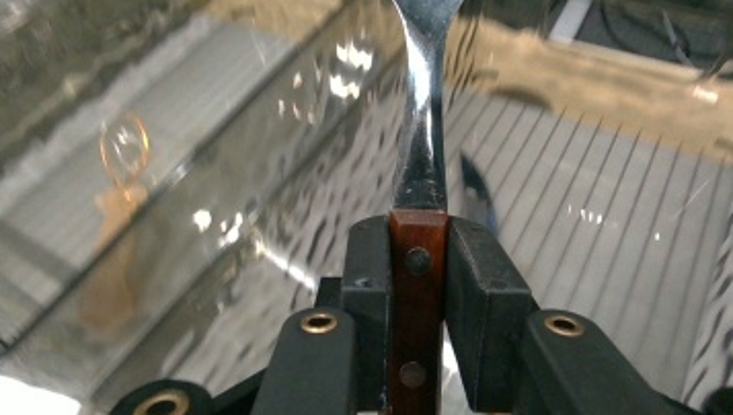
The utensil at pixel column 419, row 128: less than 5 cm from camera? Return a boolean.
False
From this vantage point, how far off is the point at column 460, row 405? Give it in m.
The point at column 460, row 405 sits about 0.170 m away.
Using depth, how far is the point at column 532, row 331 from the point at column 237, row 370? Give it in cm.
Around 15.5 cm.
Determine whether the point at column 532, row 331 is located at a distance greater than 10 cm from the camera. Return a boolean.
False
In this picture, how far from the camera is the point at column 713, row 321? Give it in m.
Somewhere near 0.170 m.
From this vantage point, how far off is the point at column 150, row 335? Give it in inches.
6.8 in or so.
